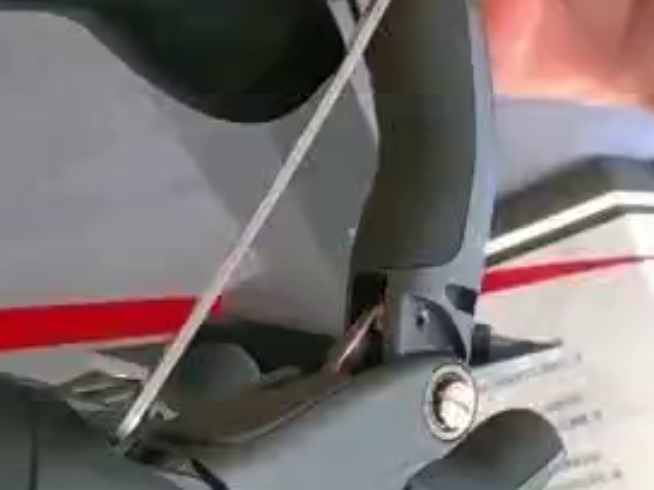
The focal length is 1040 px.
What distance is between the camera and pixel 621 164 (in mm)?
5232

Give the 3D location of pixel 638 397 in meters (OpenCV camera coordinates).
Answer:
(1.514, 0.736, 5.087)

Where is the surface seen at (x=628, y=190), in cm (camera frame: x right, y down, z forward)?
(151.0, -27.6, 517.9)

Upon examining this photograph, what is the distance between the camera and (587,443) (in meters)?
5.204

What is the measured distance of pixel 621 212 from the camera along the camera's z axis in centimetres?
512.0

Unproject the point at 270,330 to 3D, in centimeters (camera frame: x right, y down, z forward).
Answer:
(-6.1, 9.1, 114.5)

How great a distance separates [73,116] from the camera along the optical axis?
282.7cm

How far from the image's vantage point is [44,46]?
7.830 ft

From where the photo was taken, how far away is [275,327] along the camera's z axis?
3.766ft

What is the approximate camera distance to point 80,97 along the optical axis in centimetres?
271.7

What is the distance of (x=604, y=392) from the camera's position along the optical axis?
515.9 centimetres

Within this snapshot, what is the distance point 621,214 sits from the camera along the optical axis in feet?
16.842
